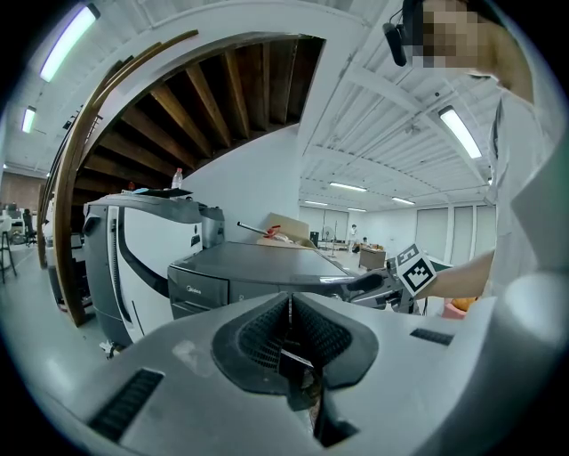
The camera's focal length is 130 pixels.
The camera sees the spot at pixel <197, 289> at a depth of 0.31 m.
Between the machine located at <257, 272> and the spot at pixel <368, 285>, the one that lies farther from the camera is the machine located at <257, 272>.
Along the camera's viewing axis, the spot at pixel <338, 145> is 2.18 m out.
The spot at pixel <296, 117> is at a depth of 1.56 m.
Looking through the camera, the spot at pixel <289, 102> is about 1.31 m away.
